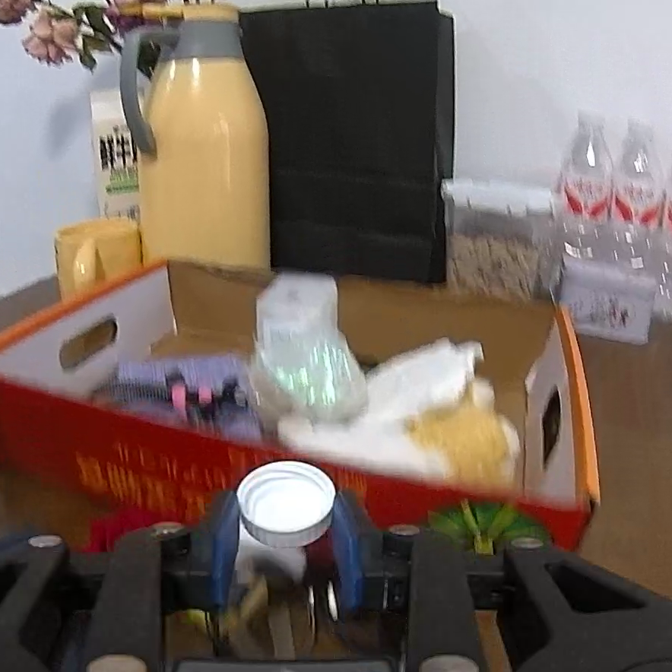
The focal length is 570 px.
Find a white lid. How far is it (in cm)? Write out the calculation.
Position in the image: (286, 499)
Edge pixels: (285, 461), (285, 547)
Size in the image = 547 - 461 = 86 px
True size ≈ 2.2 cm
Depth = focal length * true size / size in the image = 570 * 2.2 / 86 = 14.6 cm
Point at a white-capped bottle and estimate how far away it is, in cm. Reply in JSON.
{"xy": [586, 180], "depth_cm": 55.3}
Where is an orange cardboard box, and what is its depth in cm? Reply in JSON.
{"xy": [100, 334], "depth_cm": 42.1}
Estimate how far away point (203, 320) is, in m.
0.494
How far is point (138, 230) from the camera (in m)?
0.594
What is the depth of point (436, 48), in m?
0.498
